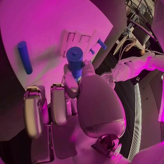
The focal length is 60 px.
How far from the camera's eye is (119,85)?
1436 millimetres

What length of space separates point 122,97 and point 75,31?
5.499 ft

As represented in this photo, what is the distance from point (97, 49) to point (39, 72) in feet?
0.941

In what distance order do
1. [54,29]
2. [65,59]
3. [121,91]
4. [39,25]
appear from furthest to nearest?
[121,91], [65,59], [54,29], [39,25]

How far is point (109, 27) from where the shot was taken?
0.217m

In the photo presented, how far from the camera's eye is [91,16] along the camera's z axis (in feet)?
0.371

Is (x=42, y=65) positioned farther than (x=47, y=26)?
Yes

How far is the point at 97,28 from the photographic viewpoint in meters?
0.166

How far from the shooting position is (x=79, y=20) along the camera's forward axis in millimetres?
103

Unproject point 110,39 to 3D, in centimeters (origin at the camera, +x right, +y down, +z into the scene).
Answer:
(20.3, -24.2, 34.8)

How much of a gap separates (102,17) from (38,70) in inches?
8.77

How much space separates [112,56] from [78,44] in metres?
2.133

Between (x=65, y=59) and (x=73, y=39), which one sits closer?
(x=73, y=39)

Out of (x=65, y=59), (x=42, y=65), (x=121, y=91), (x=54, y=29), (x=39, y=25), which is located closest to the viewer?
(x=39, y=25)

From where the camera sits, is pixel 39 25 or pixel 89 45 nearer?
pixel 39 25

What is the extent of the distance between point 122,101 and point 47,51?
5.430ft

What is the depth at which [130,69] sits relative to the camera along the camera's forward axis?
28.7 centimetres

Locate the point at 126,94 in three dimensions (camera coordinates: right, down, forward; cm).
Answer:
(135.6, 32.1, 146.3)

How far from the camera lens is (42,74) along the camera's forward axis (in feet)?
0.445

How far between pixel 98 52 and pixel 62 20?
0.332 metres

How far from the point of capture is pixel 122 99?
1259 millimetres

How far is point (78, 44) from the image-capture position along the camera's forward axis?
5.41 inches

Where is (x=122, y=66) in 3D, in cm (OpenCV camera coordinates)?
(24.6, -7.4, 29.8)
